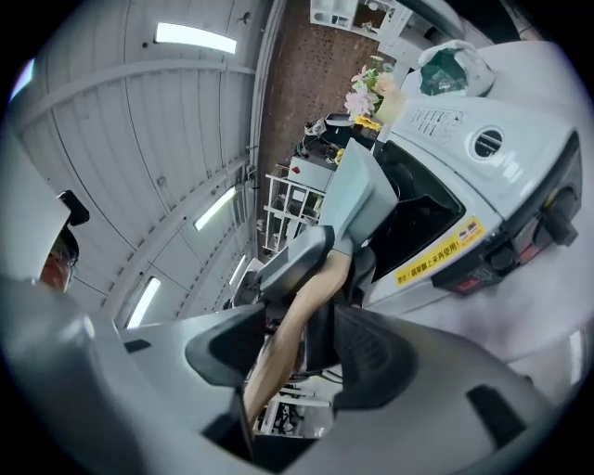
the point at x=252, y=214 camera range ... 4.5 m
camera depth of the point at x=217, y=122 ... 1.9 m
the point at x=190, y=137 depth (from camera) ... 1.5 m
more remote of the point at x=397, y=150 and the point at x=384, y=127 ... the point at x=384, y=127
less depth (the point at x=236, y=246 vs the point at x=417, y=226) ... the point at x=417, y=226
